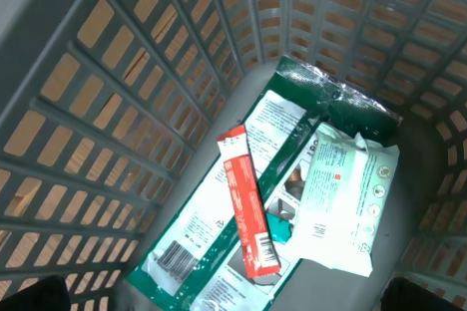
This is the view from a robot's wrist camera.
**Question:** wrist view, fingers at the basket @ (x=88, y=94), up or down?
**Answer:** Up

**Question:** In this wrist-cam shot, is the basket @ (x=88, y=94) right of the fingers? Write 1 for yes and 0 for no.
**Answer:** 0

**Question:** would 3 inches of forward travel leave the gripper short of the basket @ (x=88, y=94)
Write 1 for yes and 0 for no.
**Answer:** 1

